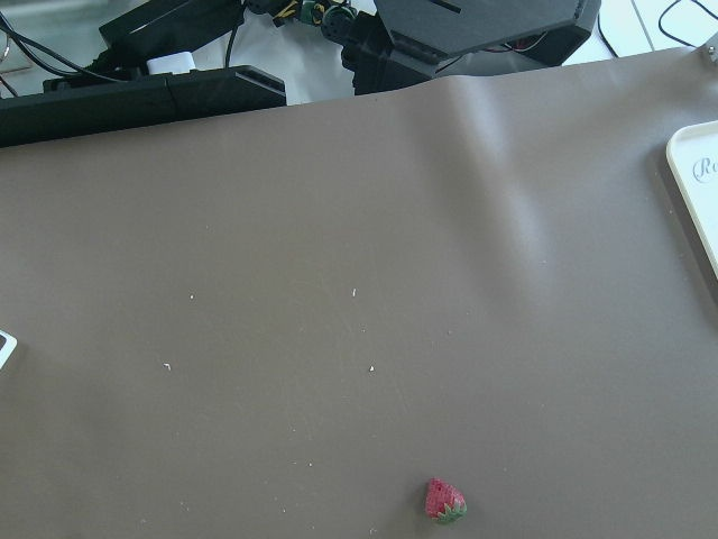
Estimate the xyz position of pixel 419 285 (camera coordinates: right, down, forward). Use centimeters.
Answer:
(5.6, 1.3, 49.4)

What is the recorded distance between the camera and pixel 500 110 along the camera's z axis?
0.55 m

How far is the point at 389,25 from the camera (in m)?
0.54

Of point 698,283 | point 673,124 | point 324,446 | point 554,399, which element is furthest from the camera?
point 673,124

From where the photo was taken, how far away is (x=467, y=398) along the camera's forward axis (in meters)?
0.47

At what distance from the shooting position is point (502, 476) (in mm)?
457

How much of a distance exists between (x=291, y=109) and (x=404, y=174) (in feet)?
0.43

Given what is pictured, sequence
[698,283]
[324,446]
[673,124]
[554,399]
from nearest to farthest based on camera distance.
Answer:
[324,446] < [554,399] < [698,283] < [673,124]

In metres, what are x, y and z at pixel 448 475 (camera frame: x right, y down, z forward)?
(0.077, 0.176, 0.452)

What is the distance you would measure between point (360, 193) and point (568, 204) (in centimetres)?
21.3

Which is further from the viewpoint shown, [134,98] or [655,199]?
[655,199]

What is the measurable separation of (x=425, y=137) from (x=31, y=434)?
446mm

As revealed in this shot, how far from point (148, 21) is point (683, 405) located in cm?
67.9

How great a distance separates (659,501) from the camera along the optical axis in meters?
0.47

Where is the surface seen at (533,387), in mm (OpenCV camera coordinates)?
(160, 106, 480)

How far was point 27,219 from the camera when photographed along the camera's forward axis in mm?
472

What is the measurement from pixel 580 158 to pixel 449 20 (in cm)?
20.1

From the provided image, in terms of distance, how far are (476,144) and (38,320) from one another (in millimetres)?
443

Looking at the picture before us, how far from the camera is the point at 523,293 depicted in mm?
503

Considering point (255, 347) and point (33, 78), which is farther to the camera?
point (33, 78)

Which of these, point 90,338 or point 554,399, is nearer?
point 90,338

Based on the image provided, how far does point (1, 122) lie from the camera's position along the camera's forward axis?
1.515 feet

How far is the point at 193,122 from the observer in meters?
0.51
